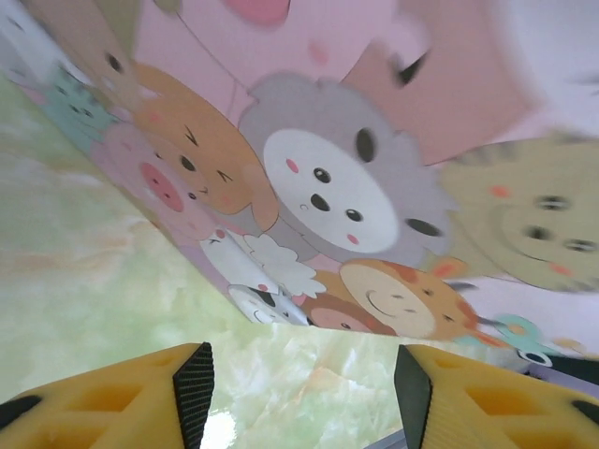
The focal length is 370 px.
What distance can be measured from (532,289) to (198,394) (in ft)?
0.299

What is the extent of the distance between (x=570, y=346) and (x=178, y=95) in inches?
5.59

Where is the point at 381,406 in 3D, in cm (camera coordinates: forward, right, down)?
(33.2, 7.4, 16.6)

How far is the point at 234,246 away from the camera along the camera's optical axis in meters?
0.176

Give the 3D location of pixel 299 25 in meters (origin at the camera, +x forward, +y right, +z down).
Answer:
(0.074, 0.000, -0.040)

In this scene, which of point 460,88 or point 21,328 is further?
point 21,328

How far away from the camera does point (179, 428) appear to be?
0.235ft

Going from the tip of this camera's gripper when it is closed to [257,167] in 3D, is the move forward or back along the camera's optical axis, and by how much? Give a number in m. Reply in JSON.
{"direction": "forward", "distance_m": 0.023}

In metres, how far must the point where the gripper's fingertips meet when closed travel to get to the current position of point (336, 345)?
0.220

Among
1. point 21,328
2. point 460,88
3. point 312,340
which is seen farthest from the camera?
point 312,340

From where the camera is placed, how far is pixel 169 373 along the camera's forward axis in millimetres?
72

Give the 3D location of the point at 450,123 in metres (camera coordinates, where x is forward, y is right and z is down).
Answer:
(0.074, 0.031, -0.021)

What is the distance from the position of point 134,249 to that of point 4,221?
58 millimetres

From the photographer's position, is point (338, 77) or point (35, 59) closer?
point (338, 77)

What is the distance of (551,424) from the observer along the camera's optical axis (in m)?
0.057

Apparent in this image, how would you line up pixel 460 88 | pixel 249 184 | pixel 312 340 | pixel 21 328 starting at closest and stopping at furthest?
pixel 460 88 < pixel 249 184 < pixel 21 328 < pixel 312 340

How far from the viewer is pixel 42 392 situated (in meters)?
0.065

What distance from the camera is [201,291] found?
22.6 centimetres

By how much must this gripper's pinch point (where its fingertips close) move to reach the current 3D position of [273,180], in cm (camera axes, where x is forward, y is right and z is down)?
(2.4, -0.9, -4.4)

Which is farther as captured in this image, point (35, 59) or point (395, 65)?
point (35, 59)

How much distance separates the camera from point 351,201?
0.355 feet

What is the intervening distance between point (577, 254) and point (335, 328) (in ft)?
0.417

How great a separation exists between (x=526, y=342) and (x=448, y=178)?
2.96 inches

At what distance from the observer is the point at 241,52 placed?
0.284ft

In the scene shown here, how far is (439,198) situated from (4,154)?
0.188m

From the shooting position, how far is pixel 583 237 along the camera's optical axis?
0.080 m

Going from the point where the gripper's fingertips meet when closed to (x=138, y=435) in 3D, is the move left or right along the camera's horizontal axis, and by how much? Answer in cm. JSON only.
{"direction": "left", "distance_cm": 2.6}
